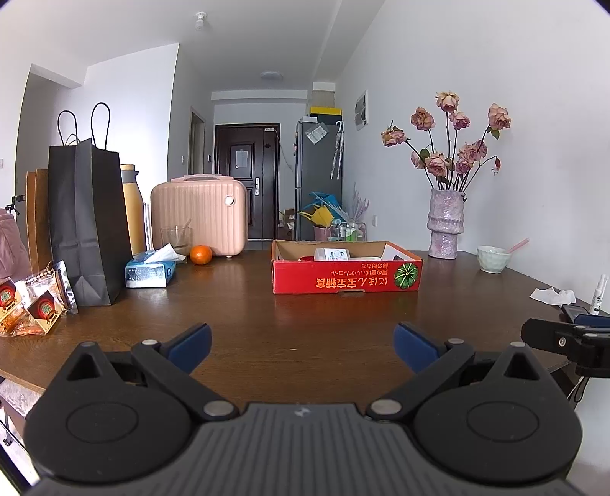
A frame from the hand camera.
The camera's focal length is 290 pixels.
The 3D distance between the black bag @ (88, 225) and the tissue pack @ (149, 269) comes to 0.18 m.
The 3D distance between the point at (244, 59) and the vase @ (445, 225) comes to 3.48 m.
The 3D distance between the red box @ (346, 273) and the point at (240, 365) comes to 0.31 m.
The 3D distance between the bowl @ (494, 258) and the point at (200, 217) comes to 0.89 m.
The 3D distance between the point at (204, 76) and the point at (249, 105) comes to 1.22 m.
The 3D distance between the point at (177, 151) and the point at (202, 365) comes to 3.32 m.
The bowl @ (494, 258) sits 0.72 m from the camera.
